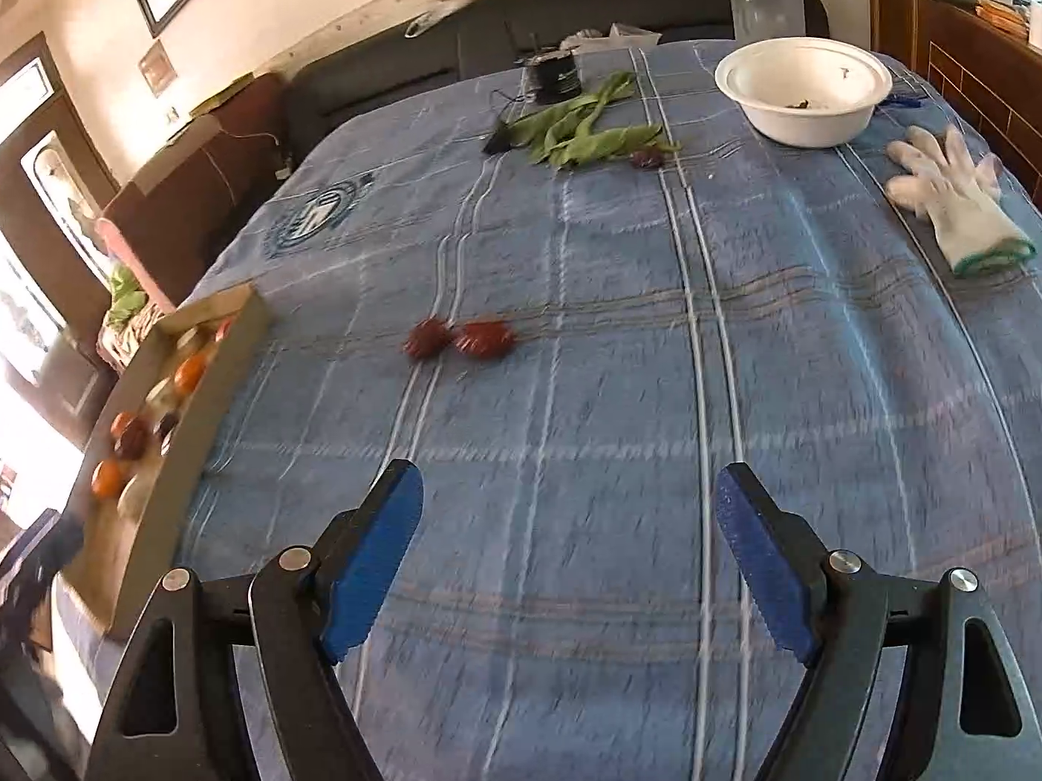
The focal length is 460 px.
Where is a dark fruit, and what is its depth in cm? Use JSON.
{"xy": [427, 338], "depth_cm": 25.3}
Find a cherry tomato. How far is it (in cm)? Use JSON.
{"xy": [188, 376], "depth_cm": 28.3}
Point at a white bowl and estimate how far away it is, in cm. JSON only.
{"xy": [766, 77], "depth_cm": 33.1}
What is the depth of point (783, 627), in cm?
6.3
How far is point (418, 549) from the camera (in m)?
0.18
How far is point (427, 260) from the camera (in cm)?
30.5
